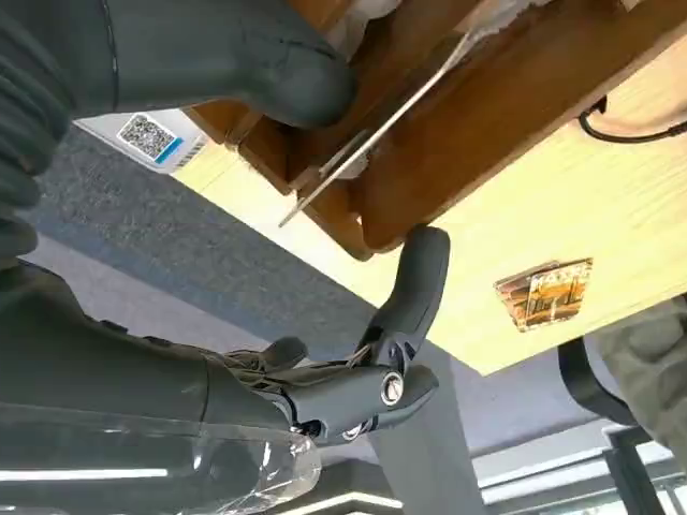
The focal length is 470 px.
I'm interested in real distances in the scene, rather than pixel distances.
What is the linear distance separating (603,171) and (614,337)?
50.9cm

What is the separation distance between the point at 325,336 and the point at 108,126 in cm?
177.4

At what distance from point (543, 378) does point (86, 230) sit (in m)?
2.227

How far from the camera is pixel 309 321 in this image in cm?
186.1

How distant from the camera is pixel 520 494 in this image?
137.86 inches

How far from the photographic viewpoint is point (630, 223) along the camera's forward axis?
362 millimetres

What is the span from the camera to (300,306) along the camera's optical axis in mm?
1767

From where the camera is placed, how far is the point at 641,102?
272 millimetres

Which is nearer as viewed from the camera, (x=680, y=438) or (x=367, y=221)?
(x=367, y=221)

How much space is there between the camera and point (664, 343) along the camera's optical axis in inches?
26.33

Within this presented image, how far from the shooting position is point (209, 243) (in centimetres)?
147.1

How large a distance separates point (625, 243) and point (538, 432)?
316.8cm

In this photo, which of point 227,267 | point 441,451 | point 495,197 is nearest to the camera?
point 495,197

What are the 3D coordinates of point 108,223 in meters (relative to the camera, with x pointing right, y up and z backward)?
(-0.684, 0.099, -1.367)

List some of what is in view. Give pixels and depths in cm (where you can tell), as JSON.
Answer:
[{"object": "thin card", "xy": [381, 128]}, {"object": "box", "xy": [499, 119], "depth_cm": 13.1}, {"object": "white QR-code tag", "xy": [147, 133], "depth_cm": 23.5}]

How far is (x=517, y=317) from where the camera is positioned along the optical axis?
44.5 cm

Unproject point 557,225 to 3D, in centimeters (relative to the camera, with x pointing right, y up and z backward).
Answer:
(16.5, 2.4, -35.4)

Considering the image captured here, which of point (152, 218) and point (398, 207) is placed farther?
point (152, 218)
